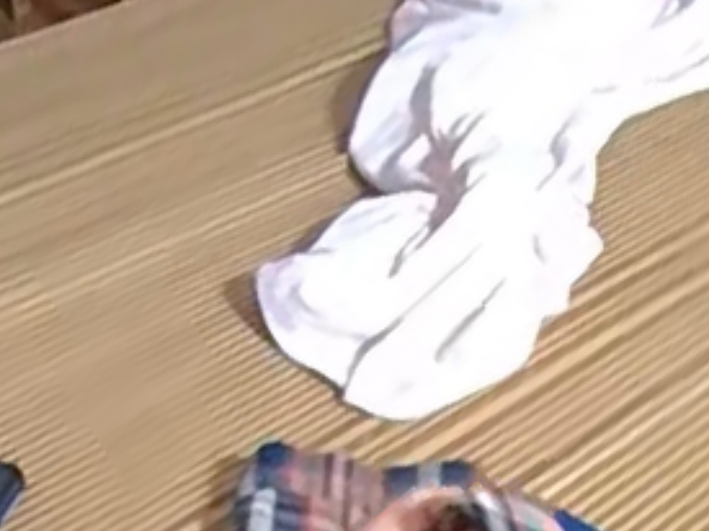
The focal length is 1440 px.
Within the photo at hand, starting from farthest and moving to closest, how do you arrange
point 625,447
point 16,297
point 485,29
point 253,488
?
point 485,29 → point 16,297 → point 625,447 → point 253,488

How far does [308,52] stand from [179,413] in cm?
38.8

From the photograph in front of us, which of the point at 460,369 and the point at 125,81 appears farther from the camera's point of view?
the point at 125,81

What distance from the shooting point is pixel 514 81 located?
0.905 m

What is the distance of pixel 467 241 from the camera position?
726mm

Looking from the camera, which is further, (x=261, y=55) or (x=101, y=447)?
(x=261, y=55)

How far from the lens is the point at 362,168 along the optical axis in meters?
0.868

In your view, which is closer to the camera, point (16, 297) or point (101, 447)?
point (101, 447)

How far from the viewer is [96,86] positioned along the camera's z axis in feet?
3.116

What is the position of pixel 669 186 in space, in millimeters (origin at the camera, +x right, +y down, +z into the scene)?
(188, -47, 862)

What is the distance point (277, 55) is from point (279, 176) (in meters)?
0.160

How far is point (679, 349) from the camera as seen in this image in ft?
2.387

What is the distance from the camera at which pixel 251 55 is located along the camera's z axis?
0.994 m

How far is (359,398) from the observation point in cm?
69.0

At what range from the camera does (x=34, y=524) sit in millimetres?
614

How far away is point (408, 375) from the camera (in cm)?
69.0

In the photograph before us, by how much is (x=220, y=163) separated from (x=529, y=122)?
187 millimetres

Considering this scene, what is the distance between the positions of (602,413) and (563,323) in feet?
0.235

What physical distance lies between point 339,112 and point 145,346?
248 mm

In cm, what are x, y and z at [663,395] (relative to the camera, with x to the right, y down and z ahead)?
(15.1, 6.4, 70.0)

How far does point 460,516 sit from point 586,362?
0.347m

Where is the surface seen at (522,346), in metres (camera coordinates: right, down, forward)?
(0.084, 0.041, 0.719)

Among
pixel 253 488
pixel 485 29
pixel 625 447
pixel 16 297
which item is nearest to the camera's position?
pixel 253 488
